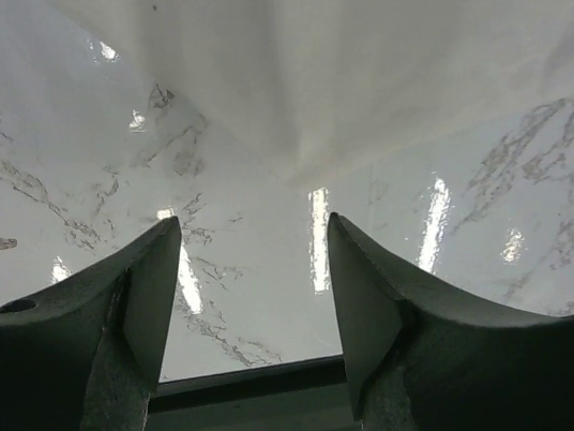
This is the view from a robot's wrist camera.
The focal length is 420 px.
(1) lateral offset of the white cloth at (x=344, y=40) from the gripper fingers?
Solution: Something like 3.3 centimetres right.
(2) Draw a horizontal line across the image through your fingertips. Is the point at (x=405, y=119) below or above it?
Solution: The point at (x=405, y=119) appears above the fingertips in the image.
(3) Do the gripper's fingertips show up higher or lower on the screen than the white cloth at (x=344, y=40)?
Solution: The gripper's fingertips are lower in the picture.
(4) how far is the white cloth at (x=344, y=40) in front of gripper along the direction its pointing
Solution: 5.2 centimetres from the fingertips.
